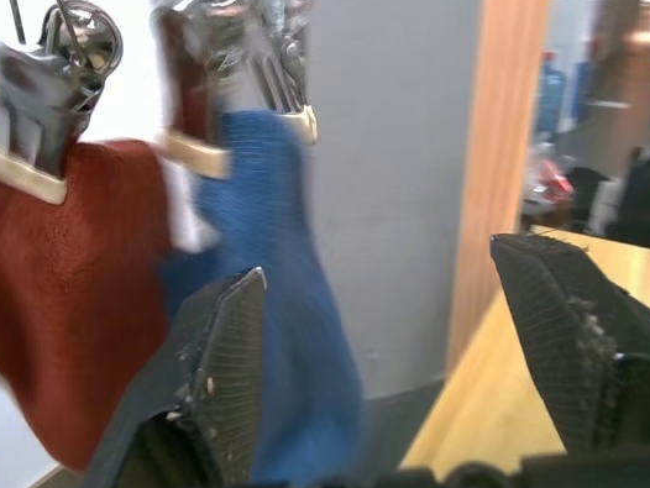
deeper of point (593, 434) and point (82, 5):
point (82, 5)
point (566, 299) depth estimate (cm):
7.2
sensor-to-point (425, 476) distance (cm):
5.8
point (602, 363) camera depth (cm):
6.3
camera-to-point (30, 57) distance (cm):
10.1
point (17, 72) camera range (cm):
10.2
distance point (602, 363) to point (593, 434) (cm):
1.1
